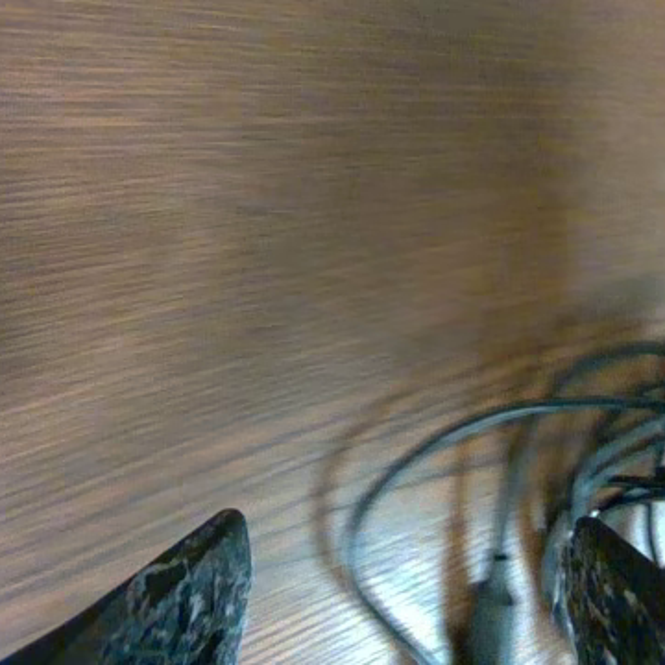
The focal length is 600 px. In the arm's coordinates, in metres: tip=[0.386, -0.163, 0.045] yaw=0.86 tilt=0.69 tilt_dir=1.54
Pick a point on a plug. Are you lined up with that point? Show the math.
Plug: pixel (495, 604)
Going straight down, the gripper lands at: (289, 464)
Gap right in the image ~ 0.066 m
Gap up in the image ~ -0.052 m
Image right, in the arm's axes = (cos(yaw), sin(yaw)) = (cos(0.86), sin(0.86)) = (0.652, 0.758)
Image up, in the arm's axes = (-sin(yaw), cos(yaw)) = (-0.758, 0.652)
Move = gap right * image right + gap up * image up = 0.066 * (0.652, 0.758) + (-0.052) * (-0.758, 0.652) = (0.082, 0.016) m
Target = tip + move = (0.386, -0.163) + (0.082, 0.016) = (0.468, -0.147) m
Distance to move = sqrt(0.082**2 + 0.016**2) = 0.084 m
Lined up (within 0.02 m)? 0.084 >= 0.02, so no
